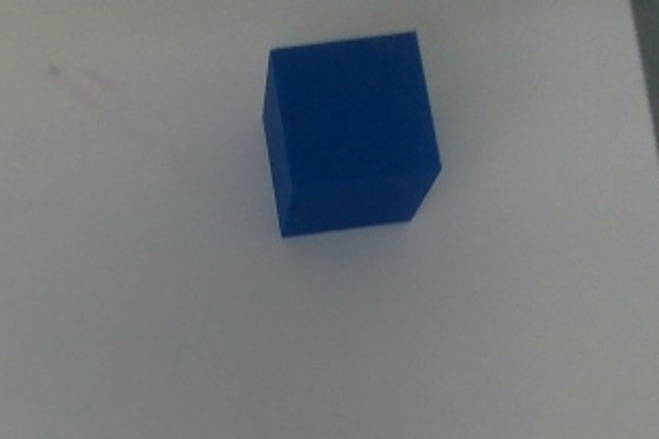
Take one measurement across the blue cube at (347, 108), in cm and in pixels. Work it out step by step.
True size ≈ 6.4 cm
Edge pixels: (338, 42), (363, 224)
Apparent size = √((363 - 338)² + (224 - 42)²) = 184 px
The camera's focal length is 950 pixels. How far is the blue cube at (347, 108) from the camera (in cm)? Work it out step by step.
Depth = focal length · true size / apparent size = 950 · 6.4 / 184 = 33.0 cm
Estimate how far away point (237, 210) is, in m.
0.36
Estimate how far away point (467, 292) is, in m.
0.35
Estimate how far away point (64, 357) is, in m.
0.35
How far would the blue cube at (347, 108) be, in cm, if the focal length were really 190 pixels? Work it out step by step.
Depth = focal length · true size / apparent size = 190 · 6.4 / 184 = 6.6 cm
